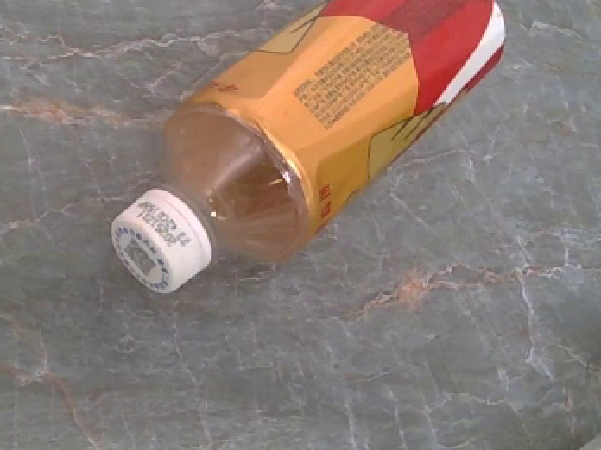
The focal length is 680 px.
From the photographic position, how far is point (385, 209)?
0.31m

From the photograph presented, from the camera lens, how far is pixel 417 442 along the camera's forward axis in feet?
0.87

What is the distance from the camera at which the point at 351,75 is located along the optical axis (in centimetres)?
23.7

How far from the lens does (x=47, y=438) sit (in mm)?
203

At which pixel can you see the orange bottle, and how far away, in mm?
[342, 102], 229 mm

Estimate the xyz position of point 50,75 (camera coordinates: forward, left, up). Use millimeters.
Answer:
(258, 98, 59)

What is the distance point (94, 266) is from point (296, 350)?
0.268ft

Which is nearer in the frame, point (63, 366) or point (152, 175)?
point (63, 366)

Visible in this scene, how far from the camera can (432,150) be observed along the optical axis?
336 millimetres

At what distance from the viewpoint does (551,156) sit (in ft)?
1.23

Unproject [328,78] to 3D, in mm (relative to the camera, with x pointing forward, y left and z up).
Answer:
(231, -9, 49)

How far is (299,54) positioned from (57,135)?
95mm

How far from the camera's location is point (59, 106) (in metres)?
0.25

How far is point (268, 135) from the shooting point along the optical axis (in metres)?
0.21

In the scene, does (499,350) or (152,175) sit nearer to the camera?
(152,175)

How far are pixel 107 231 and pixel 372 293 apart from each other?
0.363ft

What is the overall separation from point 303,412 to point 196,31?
0.17m

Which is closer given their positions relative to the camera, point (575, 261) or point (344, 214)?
point (344, 214)
